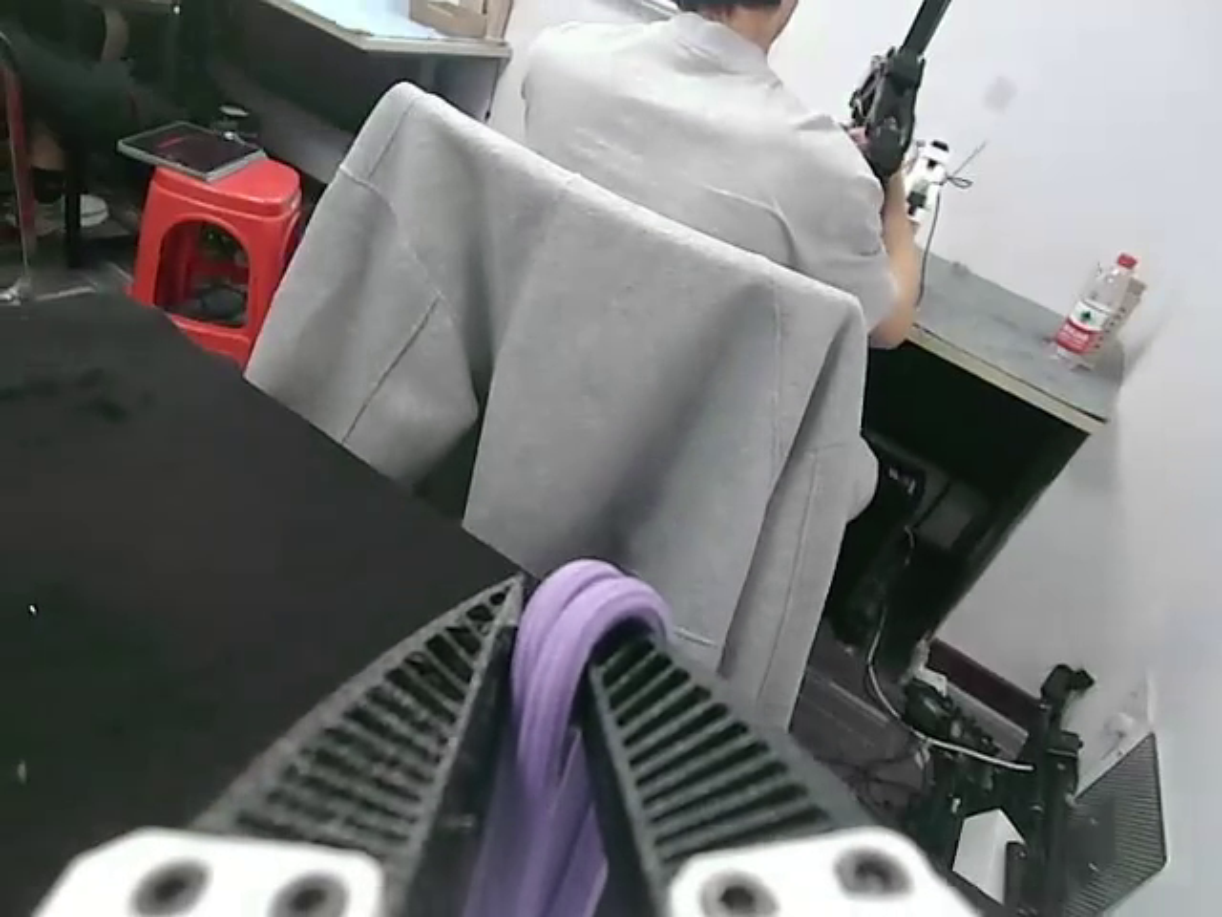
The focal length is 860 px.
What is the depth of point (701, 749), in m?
0.095
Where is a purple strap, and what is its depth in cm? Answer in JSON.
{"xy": [541, 868], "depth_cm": 11.8}
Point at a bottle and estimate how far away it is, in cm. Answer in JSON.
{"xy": [1096, 310], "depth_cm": 174.0}
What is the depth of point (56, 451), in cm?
60.2
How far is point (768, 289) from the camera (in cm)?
70.5
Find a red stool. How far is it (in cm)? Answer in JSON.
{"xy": [252, 205], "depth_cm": 168.8}
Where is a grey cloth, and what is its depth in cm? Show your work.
Pixel: (659, 381)
Opposite edges: (294, 261), (844, 523)
Span in pixels = sqrt((844 - 294)^2 + (523 - 261)^2) = 609 px
Actual span: about 58.1 cm
Depth = focal length * actual span / span in pixels = 860 * 58.1 / 609 = 82.0 cm
